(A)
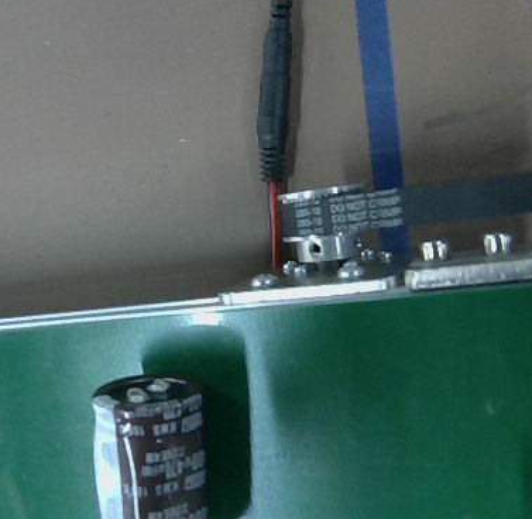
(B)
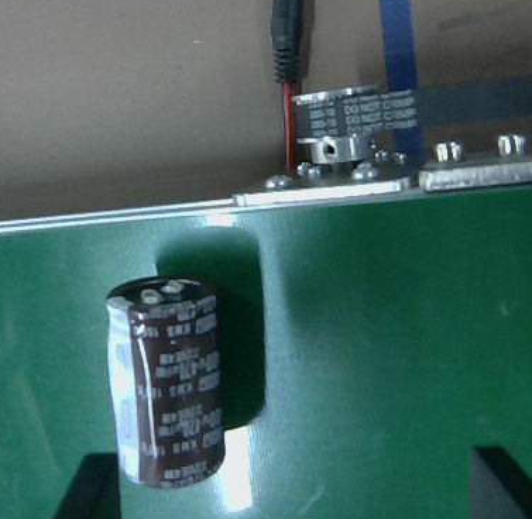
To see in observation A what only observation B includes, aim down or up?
down
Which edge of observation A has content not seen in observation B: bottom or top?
top
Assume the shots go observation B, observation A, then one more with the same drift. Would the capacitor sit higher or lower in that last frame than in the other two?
lower
